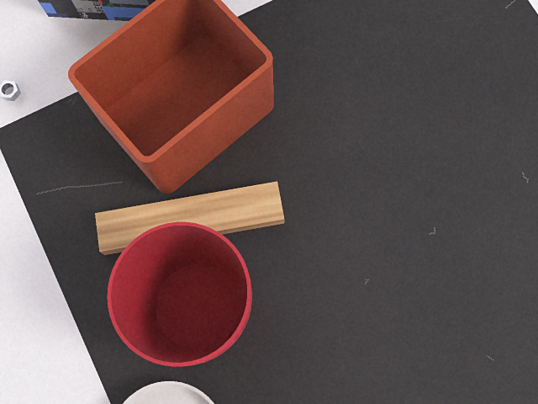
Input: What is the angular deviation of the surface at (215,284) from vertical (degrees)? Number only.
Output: 90
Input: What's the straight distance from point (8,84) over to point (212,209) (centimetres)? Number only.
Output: 14
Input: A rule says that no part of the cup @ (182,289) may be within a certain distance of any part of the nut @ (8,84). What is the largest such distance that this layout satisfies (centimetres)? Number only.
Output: 13
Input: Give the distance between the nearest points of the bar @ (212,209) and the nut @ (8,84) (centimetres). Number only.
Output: 8
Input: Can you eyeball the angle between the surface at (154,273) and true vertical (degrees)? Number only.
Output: 10
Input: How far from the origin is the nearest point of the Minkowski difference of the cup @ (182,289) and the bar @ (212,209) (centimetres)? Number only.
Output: 1
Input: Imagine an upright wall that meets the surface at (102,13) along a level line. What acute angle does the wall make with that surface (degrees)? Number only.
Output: 0
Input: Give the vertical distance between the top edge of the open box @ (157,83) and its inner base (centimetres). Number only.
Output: 5
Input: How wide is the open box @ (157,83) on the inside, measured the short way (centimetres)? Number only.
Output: 6
